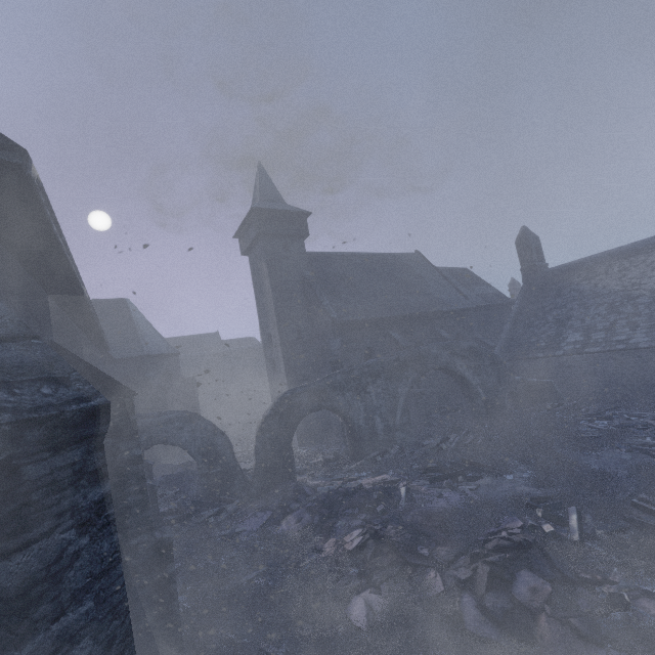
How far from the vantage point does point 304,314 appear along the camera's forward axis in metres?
21.7

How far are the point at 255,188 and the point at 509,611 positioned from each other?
2503 centimetres

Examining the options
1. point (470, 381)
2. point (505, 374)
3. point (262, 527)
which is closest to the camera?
point (262, 527)

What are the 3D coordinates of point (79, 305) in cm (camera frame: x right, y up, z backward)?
(-527, 47, -695)

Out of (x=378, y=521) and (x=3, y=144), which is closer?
(x=3, y=144)

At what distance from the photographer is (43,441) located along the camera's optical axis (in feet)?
6.21

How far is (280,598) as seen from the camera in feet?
22.3

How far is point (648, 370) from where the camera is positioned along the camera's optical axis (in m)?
17.0

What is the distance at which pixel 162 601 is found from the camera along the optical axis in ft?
19.8

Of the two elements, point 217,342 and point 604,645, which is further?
point 217,342

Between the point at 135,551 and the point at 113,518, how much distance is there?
16.6ft

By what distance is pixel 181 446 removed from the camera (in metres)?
12.8

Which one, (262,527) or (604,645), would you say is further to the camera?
(262,527)

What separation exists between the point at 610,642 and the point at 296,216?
22639 millimetres

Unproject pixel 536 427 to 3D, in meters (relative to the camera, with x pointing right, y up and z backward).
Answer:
(9.82, -4.68, -15.37)

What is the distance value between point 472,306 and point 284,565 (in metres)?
23.1

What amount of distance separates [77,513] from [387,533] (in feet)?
24.4

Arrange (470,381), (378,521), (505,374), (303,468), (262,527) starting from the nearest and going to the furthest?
(378,521), (262,527), (303,468), (470,381), (505,374)

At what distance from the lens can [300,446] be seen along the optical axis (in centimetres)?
1972

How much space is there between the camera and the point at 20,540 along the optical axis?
173 cm

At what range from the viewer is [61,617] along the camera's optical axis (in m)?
1.82

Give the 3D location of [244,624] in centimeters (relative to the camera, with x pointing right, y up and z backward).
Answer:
(-161, -575, -634)

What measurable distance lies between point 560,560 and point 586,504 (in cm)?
318
